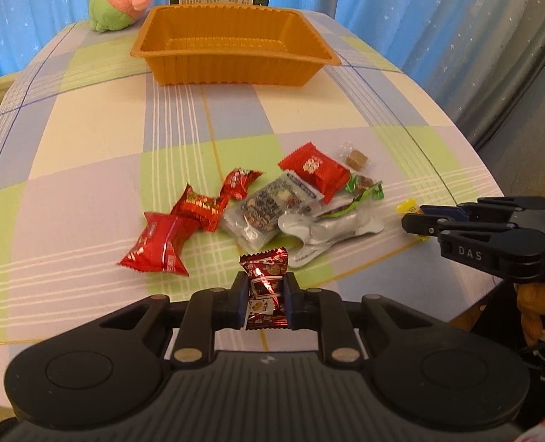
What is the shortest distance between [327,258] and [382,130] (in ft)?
0.74

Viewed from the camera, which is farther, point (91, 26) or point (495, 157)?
point (495, 157)

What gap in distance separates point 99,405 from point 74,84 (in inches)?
17.45

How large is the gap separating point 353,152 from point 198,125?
177 mm

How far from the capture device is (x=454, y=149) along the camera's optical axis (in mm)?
370

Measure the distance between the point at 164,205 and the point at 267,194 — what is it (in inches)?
3.57

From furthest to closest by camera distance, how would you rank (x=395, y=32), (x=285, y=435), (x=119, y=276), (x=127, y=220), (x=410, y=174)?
(x=395, y=32), (x=410, y=174), (x=127, y=220), (x=119, y=276), (x=285, y=435)

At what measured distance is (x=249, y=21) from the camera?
38.4cm

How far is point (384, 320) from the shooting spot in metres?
0.08

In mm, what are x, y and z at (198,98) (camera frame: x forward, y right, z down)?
(307, -93, -155)

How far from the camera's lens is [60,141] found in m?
0.23

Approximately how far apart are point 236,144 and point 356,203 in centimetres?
13.9

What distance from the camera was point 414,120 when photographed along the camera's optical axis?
1.257ft

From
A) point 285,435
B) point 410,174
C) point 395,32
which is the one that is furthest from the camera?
point 395,32

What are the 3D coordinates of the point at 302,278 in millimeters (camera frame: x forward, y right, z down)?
(214, 25, 46)

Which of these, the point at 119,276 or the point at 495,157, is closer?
the point at 119,276

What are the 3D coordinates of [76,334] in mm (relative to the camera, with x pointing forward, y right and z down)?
(57, -56, 33)

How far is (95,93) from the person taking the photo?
284mm

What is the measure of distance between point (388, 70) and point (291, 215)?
47.8cm

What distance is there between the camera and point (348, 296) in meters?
0.21

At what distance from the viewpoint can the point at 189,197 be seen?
212 millimetres

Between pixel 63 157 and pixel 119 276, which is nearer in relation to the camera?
pixel 119 276

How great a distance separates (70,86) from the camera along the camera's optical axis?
0.28 meters
